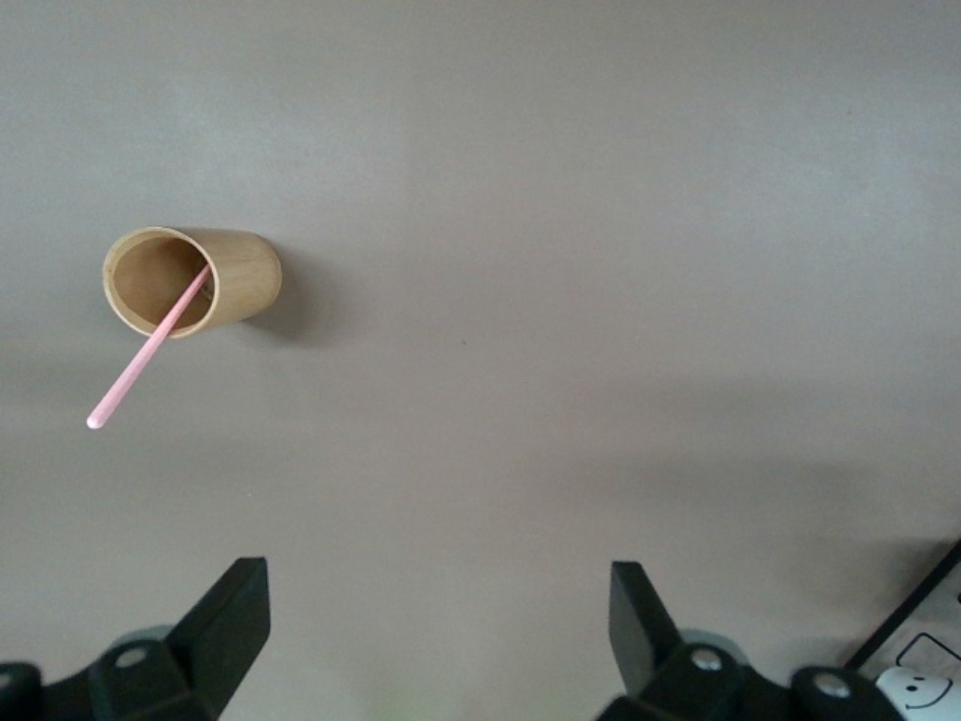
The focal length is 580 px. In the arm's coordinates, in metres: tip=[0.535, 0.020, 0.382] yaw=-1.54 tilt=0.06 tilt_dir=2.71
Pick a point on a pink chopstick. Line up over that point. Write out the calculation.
Pink chopstick: pixel (105, 409)
Spot straight below the gripper: (480, 356)
Error right in the picture ~ -0.224 m
Error up in the picture ~ 0.001 m
Picture right, in the arm's axes = (cos(yaw), sin(yaw)) = (cos(-1.54), sin(-1.54)) = (0.031, -1.000)
Picture up, in the arm's axes = (-sin(yaw), cos(yaw)) = (1.000, 0.031)
Move = error right * picture right + error up * picture up = -0.224 * (0.031, -1.000) + 0.001 * (1.000, 0.031) = (-0.006, 0.224) m
New position = tip + move = (0.535, 0.020) + (-0.006, 0.224) = (0.529, 0.244) m
Distance to move = sqrt((-0.006)**2 + 0.224**2) = 0.224 m
Lined up before moving (within 0.02 m)? 0.224 >= 0.02, so no
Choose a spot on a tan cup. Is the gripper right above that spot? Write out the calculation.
Tan cup: pixel (152, 263)
Spot straight below the gripper: (480, 356)
Error right in the picture ~ -0.253 m
Error up in the picture ~ 0.089 m
Picture right, in the arm's axes = (cos(yaw), sin(yaw)) = (cos(-1.54), sin(-1.54)) = (0.031, -1.000)
Picture up, in the arm's axes = (-sin(yaw), cos(yaw)) = (1.000, 0.031)
Move = error right * picture right + error up * picture up = -0.253 * (0.031, -1.000) + 0.089 * (1.000, 0.031) = (0.081, 0.256) m
New position = tip + move = (0.535, 0.020) + (0.081, 0.256) = (0.616, 0.276) m
Distance to move = sqrt(0.081**2 + 0.256**2) = 0.269 m
Lined up (within 0.02 m)? 0.269 >= 0.02, so no
